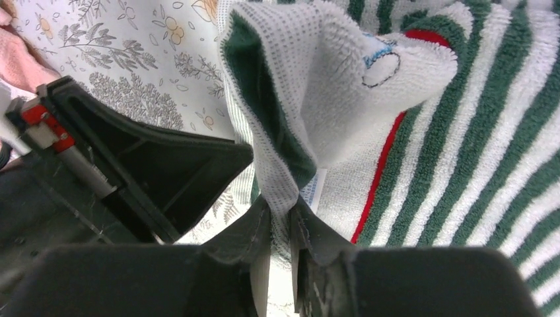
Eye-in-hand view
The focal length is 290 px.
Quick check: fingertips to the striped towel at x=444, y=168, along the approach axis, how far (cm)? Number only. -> 1.0
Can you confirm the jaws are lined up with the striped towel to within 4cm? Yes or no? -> No
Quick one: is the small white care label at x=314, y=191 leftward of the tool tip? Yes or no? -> No
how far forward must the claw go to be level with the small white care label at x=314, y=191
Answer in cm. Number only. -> 1.8
